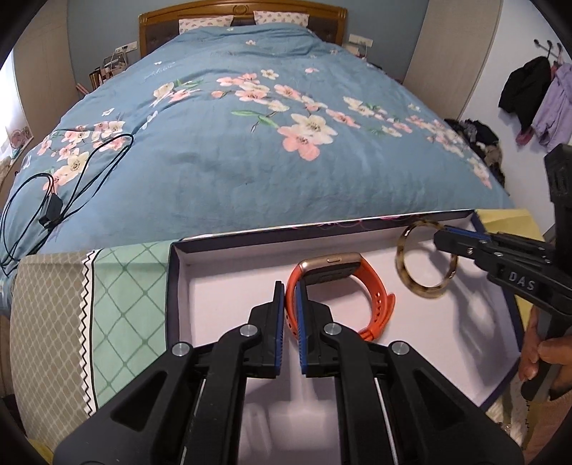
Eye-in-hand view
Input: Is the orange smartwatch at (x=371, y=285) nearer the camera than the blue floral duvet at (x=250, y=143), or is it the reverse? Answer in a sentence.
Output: Of the orange smartwatch at (x=371, y=285) and the blue floral duvet at (x=250, y=143), the shallower in depth is the orange smartwatch.
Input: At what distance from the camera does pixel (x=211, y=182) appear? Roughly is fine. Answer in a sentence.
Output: The depth of pixel (x=211, y=182) is 0.29 meters.
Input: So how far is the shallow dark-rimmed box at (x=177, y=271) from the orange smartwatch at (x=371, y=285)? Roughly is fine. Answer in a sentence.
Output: The distance of the shallow dark-rimmed box at (x=177, y=271) from the orange smartwatch at (x=371, y=285) is about 0.13 meters.
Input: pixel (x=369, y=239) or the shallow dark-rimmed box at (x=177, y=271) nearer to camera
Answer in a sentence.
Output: Checking pixel (x=369, y=239) against the shallow dark-rimmed box at (x=177, y=271), the one with less depth is the shallow dark-rimmed box at (x=177, y=271).
